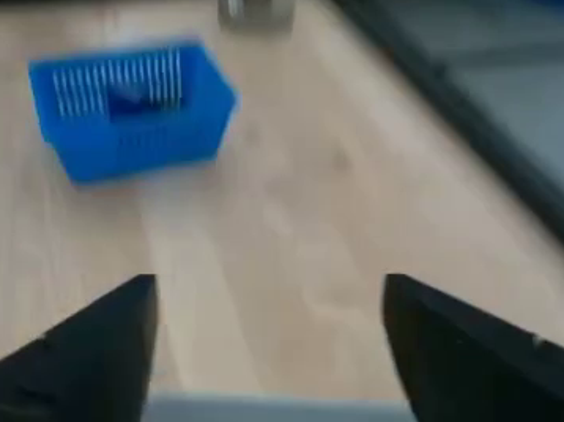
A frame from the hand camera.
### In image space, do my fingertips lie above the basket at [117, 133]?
no

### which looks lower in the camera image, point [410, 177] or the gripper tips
the gripper tips

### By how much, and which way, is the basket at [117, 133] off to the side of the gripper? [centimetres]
8.9 cm left

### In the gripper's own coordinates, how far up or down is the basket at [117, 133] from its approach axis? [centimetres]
2.7 cm down

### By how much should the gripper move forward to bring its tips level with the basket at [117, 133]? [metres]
0.284 m

